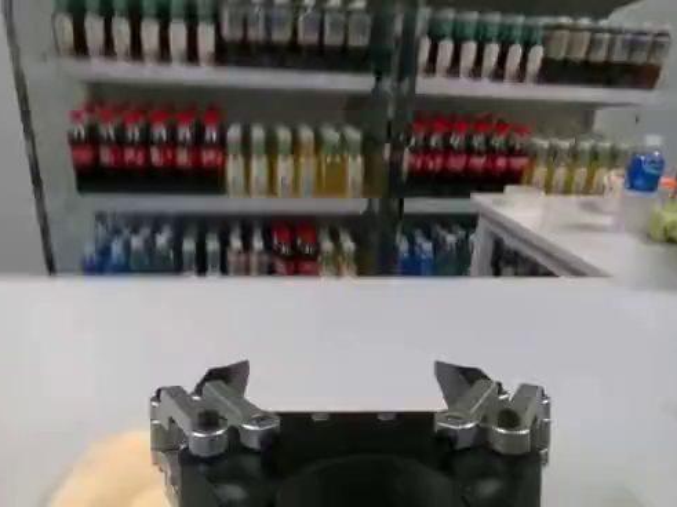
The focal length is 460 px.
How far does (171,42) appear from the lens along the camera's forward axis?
1.215 meters

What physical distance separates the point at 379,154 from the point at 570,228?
0.540 meters

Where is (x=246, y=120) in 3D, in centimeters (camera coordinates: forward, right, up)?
(157.4, -32.3, 46.2)

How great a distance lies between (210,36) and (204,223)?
60.2cm

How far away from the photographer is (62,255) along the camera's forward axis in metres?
1.337

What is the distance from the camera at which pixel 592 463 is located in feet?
1.202

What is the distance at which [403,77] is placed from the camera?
4.028ft

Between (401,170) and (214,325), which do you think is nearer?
(214,325)

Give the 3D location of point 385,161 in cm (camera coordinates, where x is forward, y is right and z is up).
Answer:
(129.4, 13.0, 25.8)

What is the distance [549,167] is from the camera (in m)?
1.516

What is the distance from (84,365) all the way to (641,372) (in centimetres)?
57.9

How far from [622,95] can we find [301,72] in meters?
1.061

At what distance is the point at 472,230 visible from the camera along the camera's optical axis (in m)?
1.587

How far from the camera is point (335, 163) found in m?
1.387

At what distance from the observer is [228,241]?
56.94 inches

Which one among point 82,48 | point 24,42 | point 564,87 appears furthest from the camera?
point 564,87

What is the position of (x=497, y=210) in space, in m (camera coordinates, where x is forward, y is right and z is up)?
(1.165, 0.397, 0.109)

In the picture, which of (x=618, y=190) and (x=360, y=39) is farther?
(x=360, y=39)

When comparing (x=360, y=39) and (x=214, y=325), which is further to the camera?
(x=360, y=39)

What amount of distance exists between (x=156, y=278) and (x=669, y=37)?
5.551 feet

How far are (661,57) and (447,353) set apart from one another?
152.6cm

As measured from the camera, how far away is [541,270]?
1.571 m

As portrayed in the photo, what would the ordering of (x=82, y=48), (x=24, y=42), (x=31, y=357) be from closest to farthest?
(x=31, y=357)
(x=24, y=42)
(x=82, y=48)
